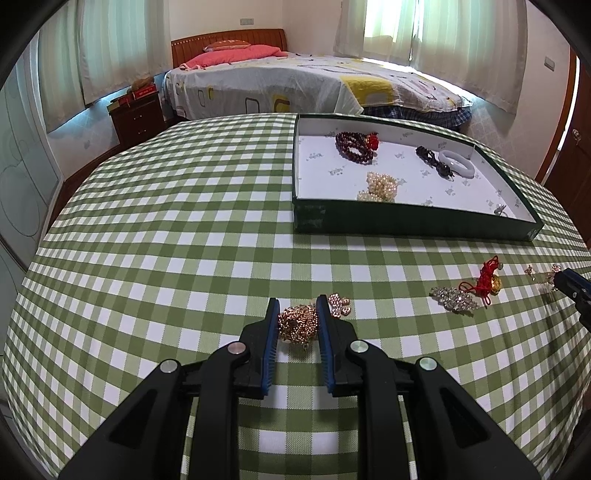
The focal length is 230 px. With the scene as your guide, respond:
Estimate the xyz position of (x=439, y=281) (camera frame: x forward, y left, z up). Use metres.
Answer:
(0.154, -0.112, -0.027)

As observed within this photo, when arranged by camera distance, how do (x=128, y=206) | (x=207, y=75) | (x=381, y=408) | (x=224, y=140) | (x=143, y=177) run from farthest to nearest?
(x=207, y=75), (x=224, y=140), (x=143, y=177), (x=128, y=206), (x=381, y=408)

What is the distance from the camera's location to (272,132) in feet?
1.06

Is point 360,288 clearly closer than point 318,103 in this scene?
Yes

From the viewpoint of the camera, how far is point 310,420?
0.10m

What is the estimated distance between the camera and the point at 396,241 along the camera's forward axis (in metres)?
0.18

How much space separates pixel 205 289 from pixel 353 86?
1.812ft

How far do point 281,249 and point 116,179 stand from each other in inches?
12.17

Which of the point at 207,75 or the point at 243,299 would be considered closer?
the point at 243,299

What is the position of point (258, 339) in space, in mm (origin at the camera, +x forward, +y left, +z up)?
(82, 15, -35)

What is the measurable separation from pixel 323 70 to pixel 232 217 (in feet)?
1.95

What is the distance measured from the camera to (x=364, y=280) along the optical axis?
0.514 ft

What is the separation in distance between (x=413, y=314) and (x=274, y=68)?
2.475 feet

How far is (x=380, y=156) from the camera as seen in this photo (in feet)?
0.90

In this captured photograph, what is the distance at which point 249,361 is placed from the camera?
0.233 feet

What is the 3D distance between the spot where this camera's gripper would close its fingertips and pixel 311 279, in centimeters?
3.1

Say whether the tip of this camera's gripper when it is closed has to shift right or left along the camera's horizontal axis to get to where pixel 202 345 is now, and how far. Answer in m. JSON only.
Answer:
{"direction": "left", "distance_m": 0.060}

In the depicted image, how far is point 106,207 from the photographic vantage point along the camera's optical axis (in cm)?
21.5

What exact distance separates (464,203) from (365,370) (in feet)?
0.85

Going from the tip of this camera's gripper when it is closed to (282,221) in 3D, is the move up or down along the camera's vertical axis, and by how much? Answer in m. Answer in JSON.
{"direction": "up", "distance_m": 0.058}

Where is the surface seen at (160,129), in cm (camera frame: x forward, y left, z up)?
(151.0, 121.3, 103.9)

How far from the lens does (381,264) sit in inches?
6.50

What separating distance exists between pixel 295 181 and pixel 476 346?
0.20m

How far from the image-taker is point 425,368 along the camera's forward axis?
59 mm

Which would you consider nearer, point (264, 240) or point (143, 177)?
point (264, 240)

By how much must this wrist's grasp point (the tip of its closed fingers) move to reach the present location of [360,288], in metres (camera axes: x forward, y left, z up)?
(0.022, -0.044, 0.007)

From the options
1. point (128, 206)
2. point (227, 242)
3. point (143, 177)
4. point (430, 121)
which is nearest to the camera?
point (227, 242)
